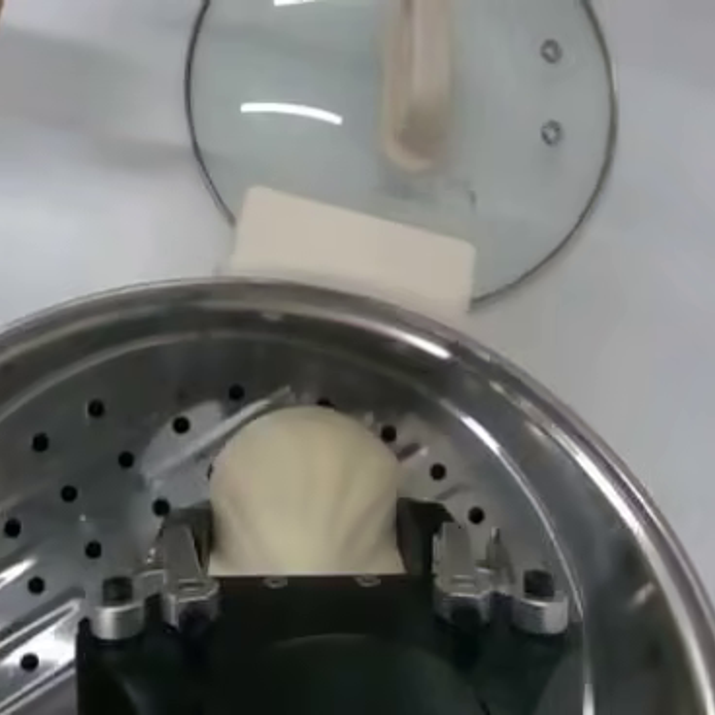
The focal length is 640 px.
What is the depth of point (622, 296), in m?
0.414
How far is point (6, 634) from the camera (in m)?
0.238
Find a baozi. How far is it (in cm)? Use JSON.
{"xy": [302, 490], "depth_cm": 22.4}
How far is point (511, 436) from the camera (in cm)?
23.9
